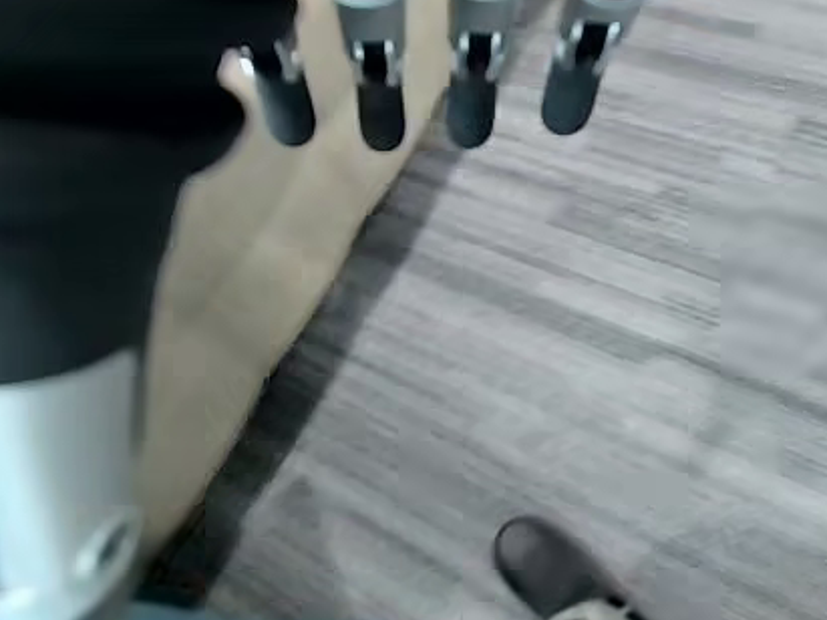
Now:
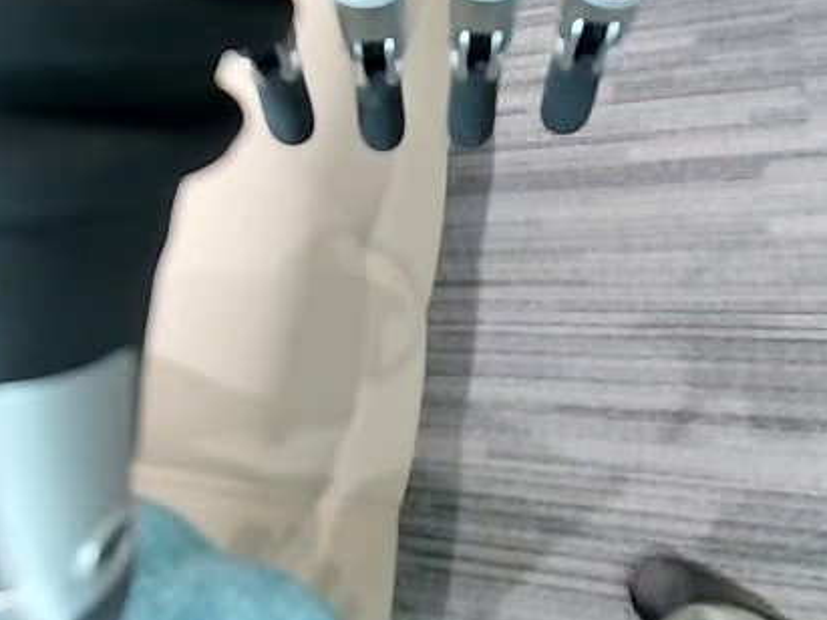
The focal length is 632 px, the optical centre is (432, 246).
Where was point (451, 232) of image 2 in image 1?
[346, 291]
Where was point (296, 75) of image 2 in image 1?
on the gripper
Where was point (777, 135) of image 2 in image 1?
[680, 329]
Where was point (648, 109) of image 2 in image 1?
[577, 246]
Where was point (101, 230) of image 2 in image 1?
on the gripper
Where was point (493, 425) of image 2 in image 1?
[294, 503]
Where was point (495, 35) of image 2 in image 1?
on the gripper
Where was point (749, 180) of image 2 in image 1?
[632, 364]
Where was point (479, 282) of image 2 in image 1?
[347, 354]
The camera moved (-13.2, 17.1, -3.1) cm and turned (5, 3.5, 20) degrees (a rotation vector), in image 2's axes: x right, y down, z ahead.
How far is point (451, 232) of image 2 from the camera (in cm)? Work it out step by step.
In image 1: (346, 291)
Lens distortion: small
With the camera's turn undone = (346, 291) rotated by (-5, -3.5, -20) degrees = (337, 381)
Disparity in y = 381 - 232 = 149 px
Pixels from centre = 381 - 246 = 135 px
Depth = (focal length * move down - pixels from centre * move ahead) / disparity = (632 * 17.1 - 135 * (-3.1)) / 149 = (10807.2 - (-418.5)) / 149 = 11225.7 / 149 = 75.3 cm
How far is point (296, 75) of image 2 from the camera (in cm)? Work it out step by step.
In image 1: it moves with the camera, so can't triangulate
Depth: about 15.3 cm
